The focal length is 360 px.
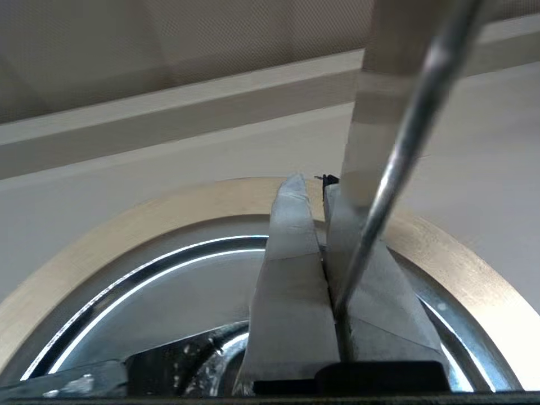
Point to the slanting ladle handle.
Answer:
[410, 129]

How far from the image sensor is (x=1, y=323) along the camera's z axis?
17.0cm

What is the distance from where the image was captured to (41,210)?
0.669 feet

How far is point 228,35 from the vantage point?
7.97 inches

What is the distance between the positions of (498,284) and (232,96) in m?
0.169

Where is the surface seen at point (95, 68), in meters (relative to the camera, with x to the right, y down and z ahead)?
(-0.093, -0.072, 0.200)

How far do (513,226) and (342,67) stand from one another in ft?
0.416

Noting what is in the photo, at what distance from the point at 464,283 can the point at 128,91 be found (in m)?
0.207

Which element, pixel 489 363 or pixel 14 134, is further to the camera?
pixel 14 134

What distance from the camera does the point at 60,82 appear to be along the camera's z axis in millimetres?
200

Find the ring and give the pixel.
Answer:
(112, 225)

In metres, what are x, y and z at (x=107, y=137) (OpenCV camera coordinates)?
(-0.091, -0.037, 0.209)

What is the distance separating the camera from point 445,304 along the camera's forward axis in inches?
6.42

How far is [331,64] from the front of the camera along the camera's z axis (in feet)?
0.680

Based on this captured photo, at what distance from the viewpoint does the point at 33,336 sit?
16.6 centimetres

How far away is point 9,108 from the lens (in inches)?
8.01

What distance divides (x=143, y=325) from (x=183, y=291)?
2.3 centimetres

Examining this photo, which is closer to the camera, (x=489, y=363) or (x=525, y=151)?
(x=489, y=363)

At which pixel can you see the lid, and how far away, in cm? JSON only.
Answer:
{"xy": [174, 293], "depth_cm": 17.3}
